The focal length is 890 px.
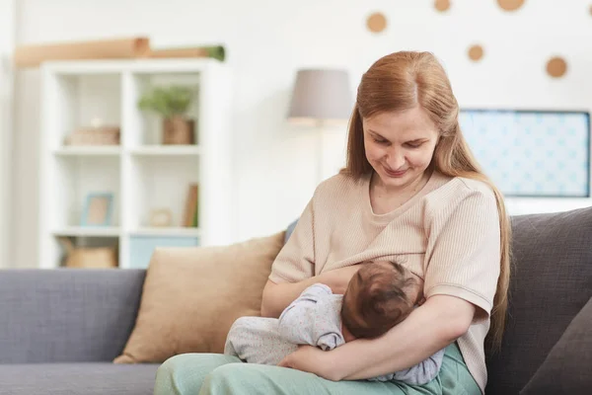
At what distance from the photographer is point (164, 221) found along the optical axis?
15.8 feet

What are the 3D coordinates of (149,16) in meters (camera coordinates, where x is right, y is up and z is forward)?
(-0.85, 1.05, 5.11)

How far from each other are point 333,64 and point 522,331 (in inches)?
125

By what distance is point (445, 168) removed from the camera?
1.89 m

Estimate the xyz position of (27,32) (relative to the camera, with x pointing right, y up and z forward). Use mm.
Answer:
(-1587, 976, 5227)

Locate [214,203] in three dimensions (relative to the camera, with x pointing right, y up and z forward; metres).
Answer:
(-0.43, -0.03, 4.70)

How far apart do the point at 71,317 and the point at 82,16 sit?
118 inches

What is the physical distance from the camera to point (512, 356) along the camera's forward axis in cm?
193

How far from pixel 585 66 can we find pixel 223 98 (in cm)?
196

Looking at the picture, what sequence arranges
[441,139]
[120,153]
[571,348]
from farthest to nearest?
[120,153] → [441,139] → [571,348]

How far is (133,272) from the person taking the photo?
2.69m

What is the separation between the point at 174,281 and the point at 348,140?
792mm

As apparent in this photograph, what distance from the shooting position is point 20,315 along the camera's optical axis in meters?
2.59

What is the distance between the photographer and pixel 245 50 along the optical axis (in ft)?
16.4

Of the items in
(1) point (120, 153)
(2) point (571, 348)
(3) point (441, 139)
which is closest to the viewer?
(2) point (571, 348)

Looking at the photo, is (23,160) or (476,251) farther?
(23,160)

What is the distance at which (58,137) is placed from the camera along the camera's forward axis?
4871mm

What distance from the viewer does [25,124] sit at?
5.27m

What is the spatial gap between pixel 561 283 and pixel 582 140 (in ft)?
10.1

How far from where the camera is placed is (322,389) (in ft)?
5.22

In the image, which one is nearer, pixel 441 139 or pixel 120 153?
pixel 441 139

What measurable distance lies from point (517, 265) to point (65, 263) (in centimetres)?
336

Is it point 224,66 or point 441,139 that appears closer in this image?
point 441,139
